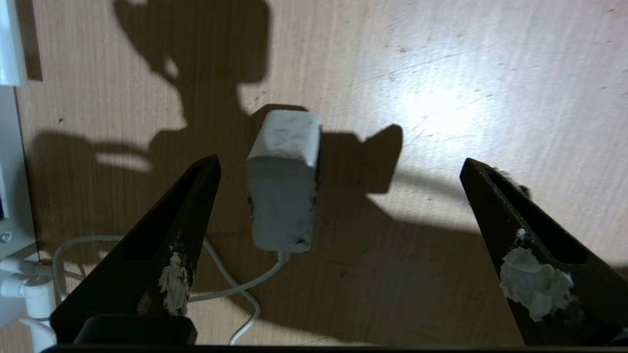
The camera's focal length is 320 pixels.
The object referred to as the adapter near (284, 181) is roughly seventy millimetres long.
The true width of the adapter near (284, 181) is thirty millimetres.
The segment joining the adapter near (284, 181) and the desk near (490, 73) has a length of one hundred thirty millimetres.
